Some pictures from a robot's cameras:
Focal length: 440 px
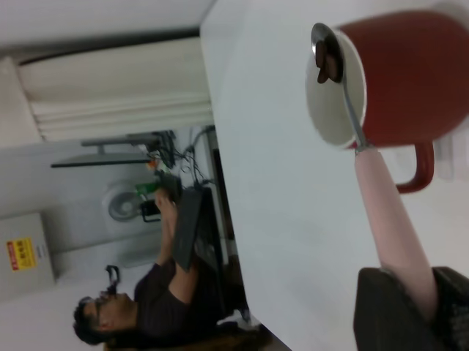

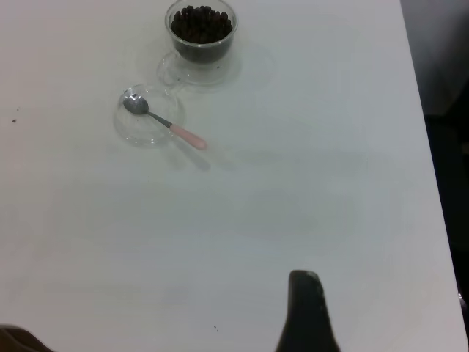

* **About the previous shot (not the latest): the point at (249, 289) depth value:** 2.9 feet
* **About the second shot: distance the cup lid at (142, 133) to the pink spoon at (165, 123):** 0.1 feet
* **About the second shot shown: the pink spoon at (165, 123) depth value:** 1.8 feet
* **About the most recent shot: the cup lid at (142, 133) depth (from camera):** 1.8 feet
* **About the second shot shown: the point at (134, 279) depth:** 1.5 feet
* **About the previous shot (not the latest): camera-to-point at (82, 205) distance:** 9.6 feet
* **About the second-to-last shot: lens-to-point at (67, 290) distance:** 9.6 feet
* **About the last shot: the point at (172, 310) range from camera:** 1.4 feet
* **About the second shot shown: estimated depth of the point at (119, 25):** 2.0 feet
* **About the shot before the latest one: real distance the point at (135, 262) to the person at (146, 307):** 4.0 feet
